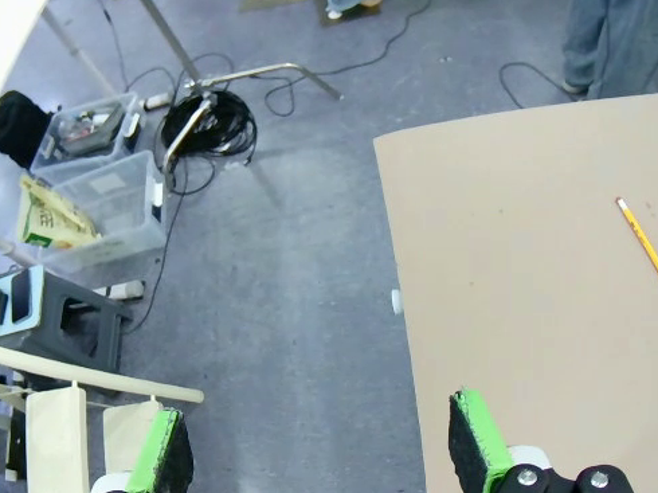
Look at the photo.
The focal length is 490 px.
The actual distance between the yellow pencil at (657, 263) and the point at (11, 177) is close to 2669 millimeters.
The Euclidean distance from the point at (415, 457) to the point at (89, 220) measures 1513 millimeters.
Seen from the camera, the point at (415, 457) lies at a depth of 1232 millimeters.
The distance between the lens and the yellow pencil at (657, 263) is 462 millimeters.
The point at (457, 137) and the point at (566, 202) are 158 millimeters apart.
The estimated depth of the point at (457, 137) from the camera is 593 millimeters.
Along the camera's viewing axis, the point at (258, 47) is 2105 millimeters out.
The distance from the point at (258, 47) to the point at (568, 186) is 1884 millimeters.
